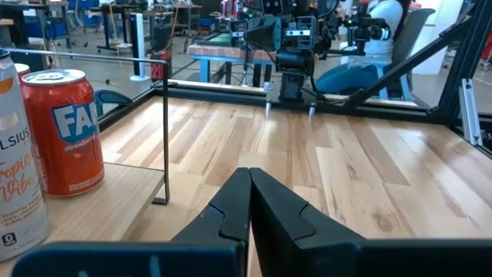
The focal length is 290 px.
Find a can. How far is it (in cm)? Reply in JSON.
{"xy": [57, 89], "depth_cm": 26.0}
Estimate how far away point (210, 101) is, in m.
0.778
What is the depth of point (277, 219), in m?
0.069
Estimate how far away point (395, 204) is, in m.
0.392
